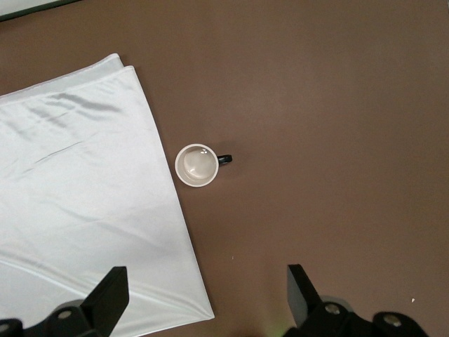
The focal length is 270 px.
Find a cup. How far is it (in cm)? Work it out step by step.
Position in the image: (197, 163)
Edges: (181, 180), (211, 149)
Size in pixels = √((211 − 181)² + (180 − 149)²) = 43 px
Physical size ≈ 10.3 cm
Depth = focal length × physical size ÷ size in pixels = 270 × 10.3 ÷ 43 = 64.7 cm
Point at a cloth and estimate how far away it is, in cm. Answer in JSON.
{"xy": [89, 203], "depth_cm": 69.4}
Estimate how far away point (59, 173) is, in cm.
68.6
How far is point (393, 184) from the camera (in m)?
0.679
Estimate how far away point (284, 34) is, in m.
0.644
